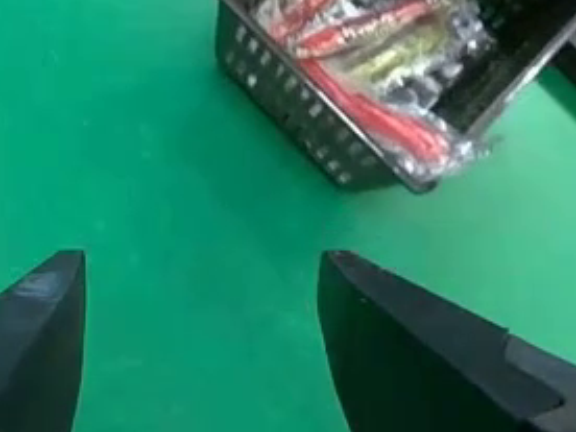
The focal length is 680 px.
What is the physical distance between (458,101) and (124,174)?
15.3cm

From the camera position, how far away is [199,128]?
0.284m

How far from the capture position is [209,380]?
25.4 centimetres

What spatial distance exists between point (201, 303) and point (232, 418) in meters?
0.043

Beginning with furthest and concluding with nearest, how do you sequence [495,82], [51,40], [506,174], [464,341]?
[506,174], [495,82], [51,40], [464,341]

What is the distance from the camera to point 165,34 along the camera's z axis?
0.958 feet

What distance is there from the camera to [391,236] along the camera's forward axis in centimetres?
30.4

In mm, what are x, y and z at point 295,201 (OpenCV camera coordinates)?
(2, -6, 291)

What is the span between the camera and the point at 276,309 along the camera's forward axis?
10.74 inches

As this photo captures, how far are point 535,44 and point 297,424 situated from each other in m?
0.186

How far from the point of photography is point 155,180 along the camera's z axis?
27.0 centimetres

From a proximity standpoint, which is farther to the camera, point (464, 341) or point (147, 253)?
point (147, 253)

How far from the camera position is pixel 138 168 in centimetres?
26.8

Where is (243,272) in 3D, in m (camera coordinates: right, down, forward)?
(-0.019, 0.022, 0.272)

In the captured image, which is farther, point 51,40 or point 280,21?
point 280,21

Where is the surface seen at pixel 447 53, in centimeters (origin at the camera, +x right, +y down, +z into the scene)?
(7.4, -7.8, 33.9)

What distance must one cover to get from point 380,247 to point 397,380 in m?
0.215

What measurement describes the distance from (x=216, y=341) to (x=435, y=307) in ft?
0.589

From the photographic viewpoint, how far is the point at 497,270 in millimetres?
320

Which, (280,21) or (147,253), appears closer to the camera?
(147,253)

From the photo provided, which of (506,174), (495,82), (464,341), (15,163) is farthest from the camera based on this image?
(506,174)

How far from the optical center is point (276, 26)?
298 mm

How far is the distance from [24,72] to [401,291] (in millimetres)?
218
